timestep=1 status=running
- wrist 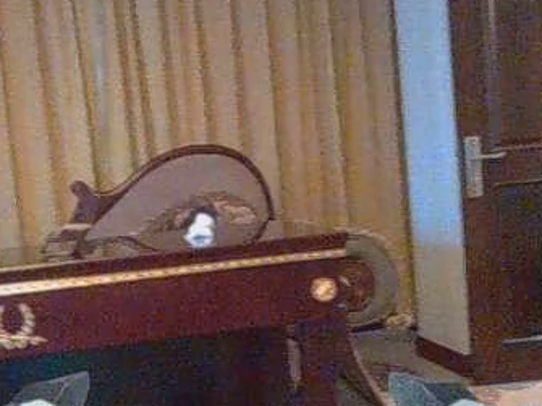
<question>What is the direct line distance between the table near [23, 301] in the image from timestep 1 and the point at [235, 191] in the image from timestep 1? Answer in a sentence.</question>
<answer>Going straight from the table near [23, 301] in the image from timestep 1 to the point at [235, 191] in the image from timestep 1 covers 168 centimeters.</answer>
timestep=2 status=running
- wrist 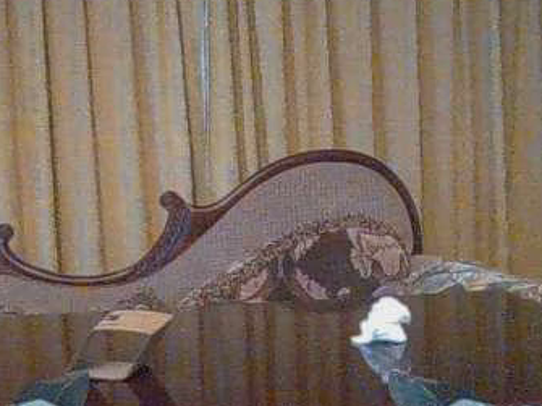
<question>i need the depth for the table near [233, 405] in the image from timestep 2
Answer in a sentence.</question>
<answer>From where the picture was taken, the table near [233, 405] in the image from timestep 2 is about 49 centimeters away.</answer>
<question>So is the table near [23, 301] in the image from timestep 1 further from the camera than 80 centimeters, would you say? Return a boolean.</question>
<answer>True</answer>
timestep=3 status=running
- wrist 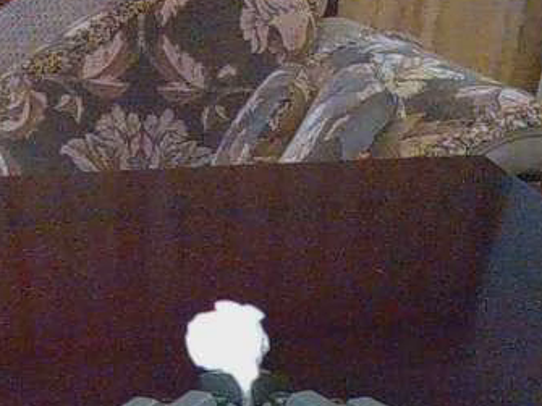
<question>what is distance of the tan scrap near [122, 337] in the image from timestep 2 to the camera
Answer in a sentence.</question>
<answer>The tan scrap near [122, 337] in the image from timestep 2 is at a depth of 57 centimeters.</answer>
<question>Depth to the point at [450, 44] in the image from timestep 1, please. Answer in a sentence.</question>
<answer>The camera sees the point at [450, 44] in the image from timestep 1 at a depth of 258 centimeters.</answer>
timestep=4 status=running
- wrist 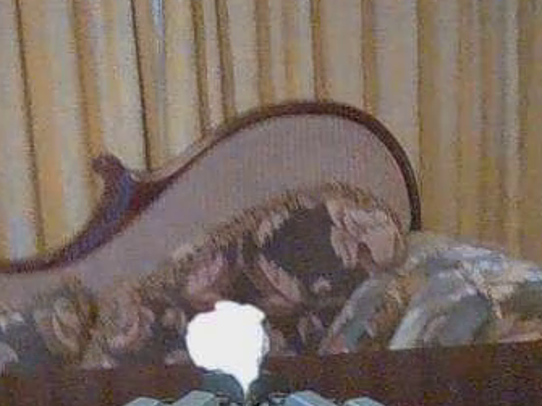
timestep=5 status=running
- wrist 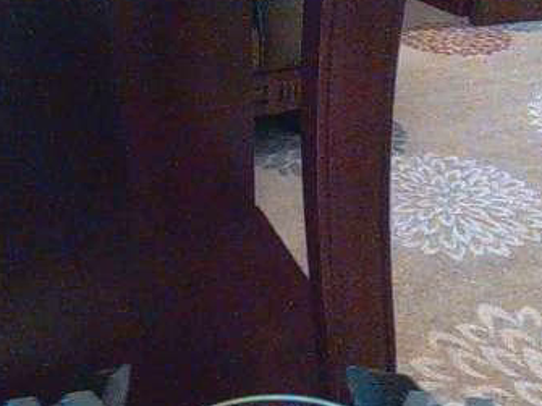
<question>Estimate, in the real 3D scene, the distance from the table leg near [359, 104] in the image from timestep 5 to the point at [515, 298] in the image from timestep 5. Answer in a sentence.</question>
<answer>From the table leg near [359, 104] in the image from timestep 5 to the point at [515, 298] in the image from timestep 5 it is 52 centimeters.</answer>
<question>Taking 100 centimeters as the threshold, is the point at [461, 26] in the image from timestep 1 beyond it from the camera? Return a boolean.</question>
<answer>True</answer>
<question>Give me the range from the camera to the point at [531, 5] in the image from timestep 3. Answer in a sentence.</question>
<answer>Relative to the camera, the point at [531, 5] in the image from timestep 3 sits at a depth of 230 centimeters.</answer>
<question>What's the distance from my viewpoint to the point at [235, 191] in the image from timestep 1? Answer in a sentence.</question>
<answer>The point at [235, 191] in the image from timestep 1 lies at roughly 265 centimeters from the camera.</answer>
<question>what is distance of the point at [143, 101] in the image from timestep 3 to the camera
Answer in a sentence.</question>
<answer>The point at [143, 101] in the image from timestep 3 appears at a camera distance of 127 centimeters.</answer>
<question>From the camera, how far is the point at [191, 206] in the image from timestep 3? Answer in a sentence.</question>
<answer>Looking through the camera, the point at [191, 206] in the image from timestep 3 is about 38 centimeters away.</answer>
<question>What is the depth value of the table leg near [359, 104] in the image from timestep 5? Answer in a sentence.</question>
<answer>The table leg near [359, 104] in the image from timestep 5 is at a depth of 49 centimeters.</answer>
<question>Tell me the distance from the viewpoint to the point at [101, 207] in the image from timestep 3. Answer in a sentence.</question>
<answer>The point at [101, 207] in the image from timestep 3 sits 37 centimeters from the camera.</answer>
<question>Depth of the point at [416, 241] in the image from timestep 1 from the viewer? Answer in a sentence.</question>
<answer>The camera is separated from the point at [416, 241] in the image from timestep 1 by 304 centimeters.</answer>
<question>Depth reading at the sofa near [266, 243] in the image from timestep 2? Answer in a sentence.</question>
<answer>In camera coordinates, the sofa near [266, 243] in the image from timestep 2 has a depth of 194 centimeters.</answer>
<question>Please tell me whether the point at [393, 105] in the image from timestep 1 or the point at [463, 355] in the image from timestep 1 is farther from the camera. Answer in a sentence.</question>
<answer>Of the point at [393, 105] in the image from timestep 1 and the point at [463, 355] in the image from timestep 1, the one sitting further away is the point at [393, 105] in the image from timestep 1.</answer>
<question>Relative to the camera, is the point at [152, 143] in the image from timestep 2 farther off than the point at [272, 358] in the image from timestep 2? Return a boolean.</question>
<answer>True</answer>
